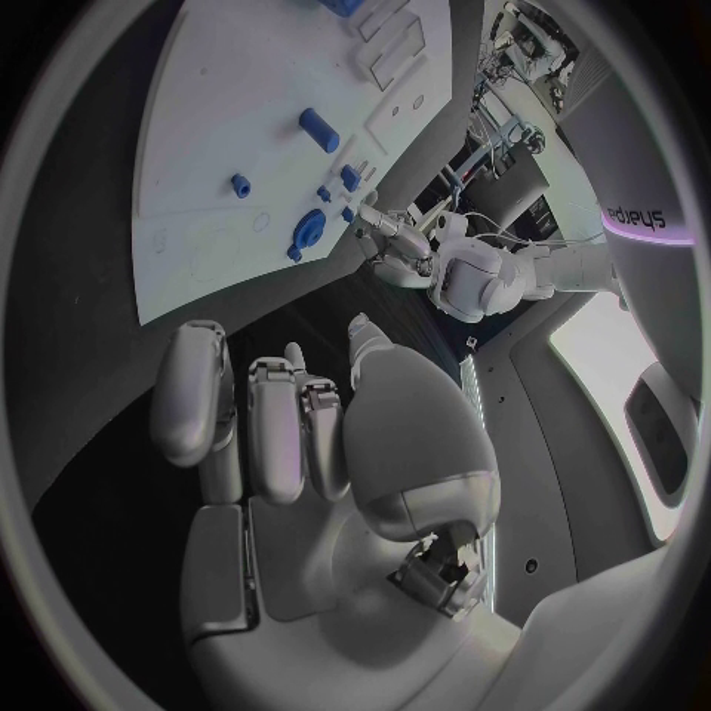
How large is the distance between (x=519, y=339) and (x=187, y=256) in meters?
3.221

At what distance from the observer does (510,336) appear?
2355 millimetres

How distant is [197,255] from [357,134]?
0.214m

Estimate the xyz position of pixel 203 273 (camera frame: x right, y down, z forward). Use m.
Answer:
(-0.162, -0.072, 0.178)

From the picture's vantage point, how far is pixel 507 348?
2290mm

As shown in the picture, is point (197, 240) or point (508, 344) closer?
point (197, 240)

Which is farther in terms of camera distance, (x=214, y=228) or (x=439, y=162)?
(x=439, y=162)

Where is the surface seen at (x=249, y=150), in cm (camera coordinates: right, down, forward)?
(-7.6, -12.3, 10.8)

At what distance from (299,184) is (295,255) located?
0.114m

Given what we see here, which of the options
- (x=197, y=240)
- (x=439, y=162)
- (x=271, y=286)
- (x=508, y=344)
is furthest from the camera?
(x=508, y=344)

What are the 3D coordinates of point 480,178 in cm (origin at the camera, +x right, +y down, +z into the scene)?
(98.2, -106.7, 108.9)

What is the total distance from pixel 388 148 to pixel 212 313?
342mm

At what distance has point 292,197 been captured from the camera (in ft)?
0.671

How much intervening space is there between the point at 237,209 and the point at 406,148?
0.335 metres

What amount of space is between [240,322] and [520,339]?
3.124m

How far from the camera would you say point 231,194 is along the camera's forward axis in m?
0.127

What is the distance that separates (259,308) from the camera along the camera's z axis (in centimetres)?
38.2

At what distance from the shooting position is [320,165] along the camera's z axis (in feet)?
0.637

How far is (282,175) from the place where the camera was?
6.20 inches

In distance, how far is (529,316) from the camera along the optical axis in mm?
2189

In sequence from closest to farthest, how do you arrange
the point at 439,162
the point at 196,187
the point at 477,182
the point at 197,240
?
the point at 196,187, the point at 197,240, the point at 439,162, the point at 477,182

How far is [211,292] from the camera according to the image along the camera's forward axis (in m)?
0.211

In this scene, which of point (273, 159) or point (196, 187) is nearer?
point (196, 187)
